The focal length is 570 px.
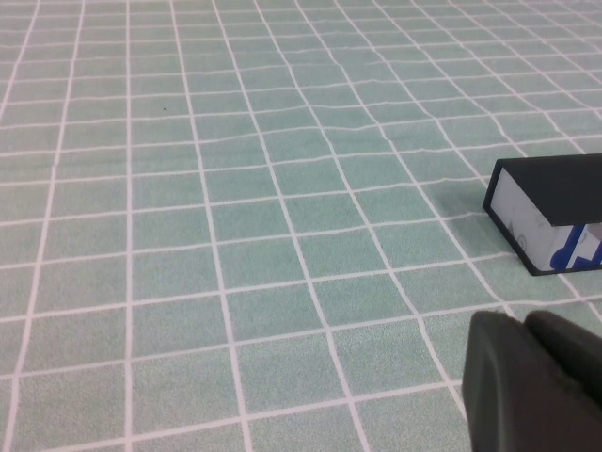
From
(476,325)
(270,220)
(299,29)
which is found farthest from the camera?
(299,29)

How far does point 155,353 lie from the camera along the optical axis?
11.05 inches

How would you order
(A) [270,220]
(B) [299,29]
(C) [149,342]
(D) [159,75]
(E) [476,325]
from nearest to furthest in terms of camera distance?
1. (E) [476,325]
2. (C) [149,342]
3. (A) [270,220]
4. (D) [159,75]
5. (B) [299,29]

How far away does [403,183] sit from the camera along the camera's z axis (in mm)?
404

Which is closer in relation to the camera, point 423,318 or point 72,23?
point 423,318

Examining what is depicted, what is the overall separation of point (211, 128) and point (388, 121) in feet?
0.484

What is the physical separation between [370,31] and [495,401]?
0.616 m

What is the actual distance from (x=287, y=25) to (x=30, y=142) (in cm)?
32.8

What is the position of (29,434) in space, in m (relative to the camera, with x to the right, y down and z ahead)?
(-0.114, 0.086, 0.244)

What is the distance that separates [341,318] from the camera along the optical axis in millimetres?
304

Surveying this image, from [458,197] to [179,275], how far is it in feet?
0.648

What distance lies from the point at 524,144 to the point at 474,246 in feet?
0.467

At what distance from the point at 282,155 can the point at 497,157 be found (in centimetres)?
16.3

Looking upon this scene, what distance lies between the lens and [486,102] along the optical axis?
0.506m

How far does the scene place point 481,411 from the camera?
7.7 cm

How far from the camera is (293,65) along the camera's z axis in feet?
1.835

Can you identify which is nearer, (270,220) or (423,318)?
(423,318)

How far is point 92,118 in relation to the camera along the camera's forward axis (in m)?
0.464

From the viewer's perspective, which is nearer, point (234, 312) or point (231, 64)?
point (234, 312)

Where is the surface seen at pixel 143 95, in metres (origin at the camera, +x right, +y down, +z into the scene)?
(-0.134, -0.121, 0.499)

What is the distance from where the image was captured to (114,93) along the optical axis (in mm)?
498

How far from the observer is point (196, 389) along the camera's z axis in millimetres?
266

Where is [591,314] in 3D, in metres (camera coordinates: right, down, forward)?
(0.160, 0.044, 0.312)
